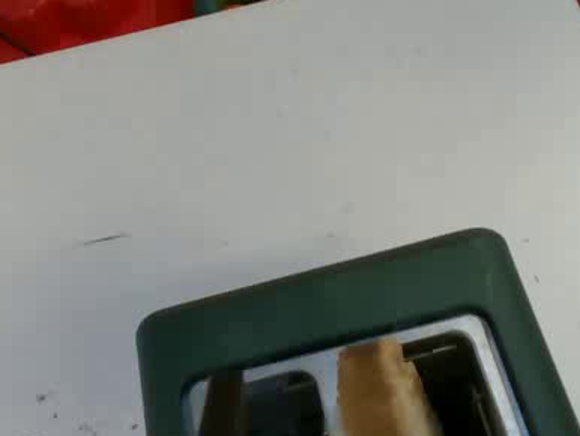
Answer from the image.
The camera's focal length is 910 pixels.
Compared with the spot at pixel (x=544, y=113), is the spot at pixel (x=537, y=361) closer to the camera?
Yes.
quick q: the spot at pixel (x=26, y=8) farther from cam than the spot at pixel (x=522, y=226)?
Yes.
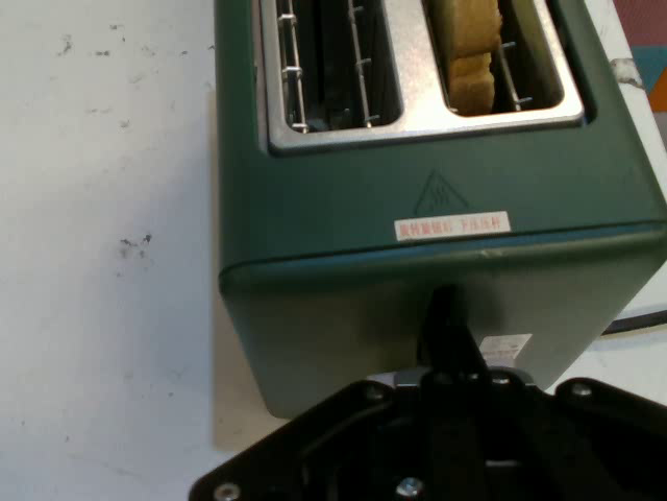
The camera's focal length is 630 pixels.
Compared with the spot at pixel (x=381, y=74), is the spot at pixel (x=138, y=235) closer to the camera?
No.
